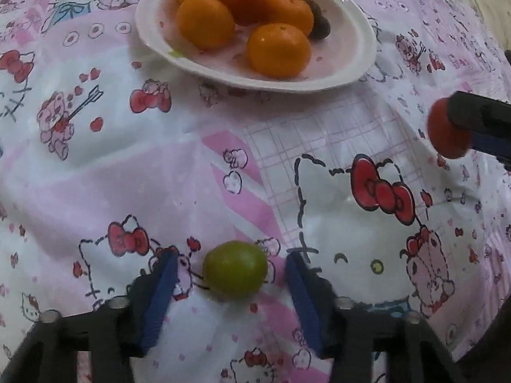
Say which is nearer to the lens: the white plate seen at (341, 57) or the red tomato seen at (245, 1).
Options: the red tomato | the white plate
the red tomato
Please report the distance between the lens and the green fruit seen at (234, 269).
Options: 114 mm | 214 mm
114 mm
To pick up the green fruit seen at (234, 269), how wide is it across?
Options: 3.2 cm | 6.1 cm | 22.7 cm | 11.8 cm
3.2 cm
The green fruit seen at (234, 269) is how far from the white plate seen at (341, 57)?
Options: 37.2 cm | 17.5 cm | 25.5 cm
17.5 cm
